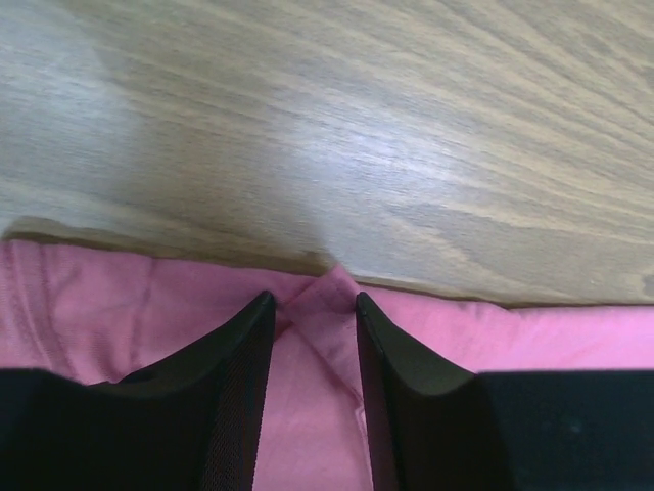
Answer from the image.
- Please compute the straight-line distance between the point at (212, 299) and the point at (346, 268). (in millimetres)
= 55
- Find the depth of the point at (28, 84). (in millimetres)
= 111
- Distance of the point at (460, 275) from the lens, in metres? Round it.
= 0.19
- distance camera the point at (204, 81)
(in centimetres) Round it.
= 13
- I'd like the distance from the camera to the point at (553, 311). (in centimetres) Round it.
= 21
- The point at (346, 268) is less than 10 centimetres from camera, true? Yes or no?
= no
